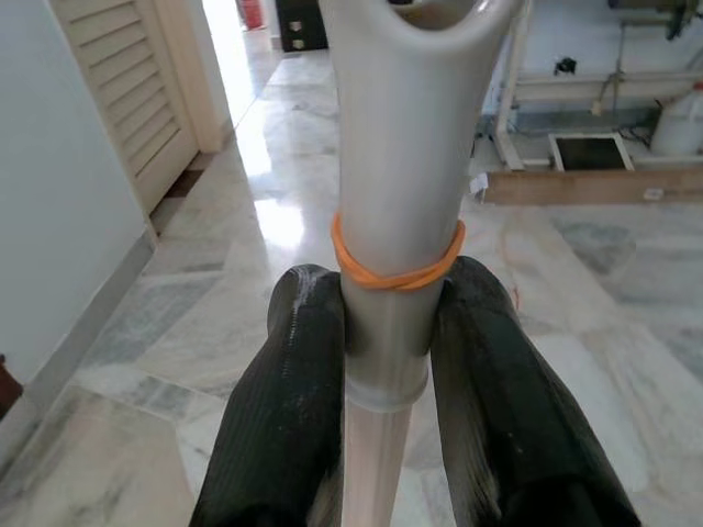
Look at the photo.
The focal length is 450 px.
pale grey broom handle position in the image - (393,166)
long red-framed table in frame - no
